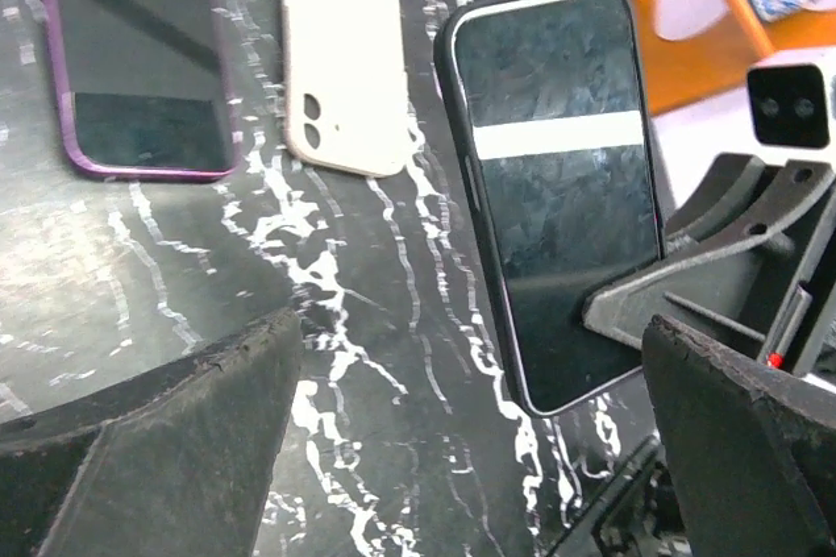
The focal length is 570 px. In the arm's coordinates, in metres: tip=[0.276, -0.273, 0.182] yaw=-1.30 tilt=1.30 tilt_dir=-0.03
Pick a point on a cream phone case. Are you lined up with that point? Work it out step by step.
Cream phone case: at (344, 45)
Where the gripper would land if it went straight down: (204, 365)
Offset right in the picture ≈ 0.052 m
Offset up in the picture ≈ 0.194 m
Picture right, in the arm's axes = (cos(yaw), sin(yaw)) = (cos(-1.30), sin(-1.30)) = (0.267, -0.964)
Picture up, in the arm's axes = (-sin(yaw), cos(yaw)) = (0.964, 0.267)
Move = offset right × picture right + offset up × picture up = 0.052 × (0.267, -0.964) + 0.194 × (0.964, 0.267) = (0.201, 0.002) m
Target = tip + move = (0.276, -0.273) + (0.201, 0.002) = (0.477, -0.271) m
Distance to move = √(0.201² + 0.002²) = 0.201 m
Lined up (within 0.02 m)? 0.201 ≥ 0.02, so no
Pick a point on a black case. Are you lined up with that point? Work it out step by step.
Black case: at (445, 38)
Where the gripper would land if it went straight down: (204, 365)
Offset right in the picture ≈ -0.008 m, ignoring height (the point only appears right of the landing spot because of the viewpoint)
Offset up in the picture ≈ 0.085 m
Picture right, in the arm's axes = (cos(yaw), sin(yaw)) = (cos(-1.30), sin(-1.30)) = (0.267, -0.964)
Picture up, in the arm's axes = (-sin(yaw), cos(yaw)) = (0.964, 0.267)
Move = offset right × picture right + offset up × picture up = -0.008 × (0.267, -0.964) + 0.085 × (0.964, 0.267) = (0.080, 0.030) m
Target = tip + move = (0.276, -0.273) + (0.080, 0.030) = (0.356, -0.243) m
Distance to move = √(0.080² + 0.030²) = 0.085 m
Lined up (within 0.02 m)? 0.085 ≥ 0.02, so no
